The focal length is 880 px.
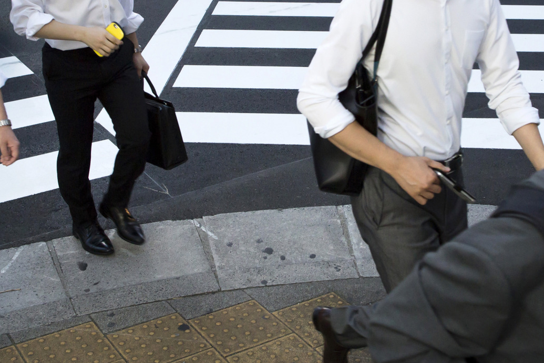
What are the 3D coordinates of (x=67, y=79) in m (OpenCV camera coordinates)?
(-0.96, -0.48, 4.10)

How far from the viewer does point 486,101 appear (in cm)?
721

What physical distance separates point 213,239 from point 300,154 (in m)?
1.58

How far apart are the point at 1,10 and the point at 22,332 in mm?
6239

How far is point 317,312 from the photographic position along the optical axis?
108 inches

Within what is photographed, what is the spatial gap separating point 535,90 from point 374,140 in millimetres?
5041

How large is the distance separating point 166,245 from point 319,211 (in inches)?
35.1

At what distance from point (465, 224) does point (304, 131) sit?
3609 millimetres

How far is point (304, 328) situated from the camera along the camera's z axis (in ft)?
12.6

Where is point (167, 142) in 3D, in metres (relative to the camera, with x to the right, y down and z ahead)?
(-0.52, -0.19, 4.39)

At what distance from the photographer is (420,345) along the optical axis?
1589 mm

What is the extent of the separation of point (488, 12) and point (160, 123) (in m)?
2.08

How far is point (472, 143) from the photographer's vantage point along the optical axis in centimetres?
612

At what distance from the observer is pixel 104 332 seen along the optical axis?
12.5 feet

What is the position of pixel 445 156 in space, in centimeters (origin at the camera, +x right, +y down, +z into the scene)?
(53, -8, 271)

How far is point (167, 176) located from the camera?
225 inches

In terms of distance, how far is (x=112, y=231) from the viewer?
4.77 m

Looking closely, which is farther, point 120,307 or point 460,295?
point 120,307

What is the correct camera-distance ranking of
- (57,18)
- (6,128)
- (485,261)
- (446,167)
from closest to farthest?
(485,261)
(446,167)
(6,128)
(57,18)

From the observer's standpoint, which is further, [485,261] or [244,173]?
[244,173]

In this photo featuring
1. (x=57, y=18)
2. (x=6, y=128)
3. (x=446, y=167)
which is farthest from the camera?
(x=57, y=18)

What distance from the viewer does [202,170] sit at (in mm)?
5799

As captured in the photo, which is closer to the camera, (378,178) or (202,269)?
(378,178)
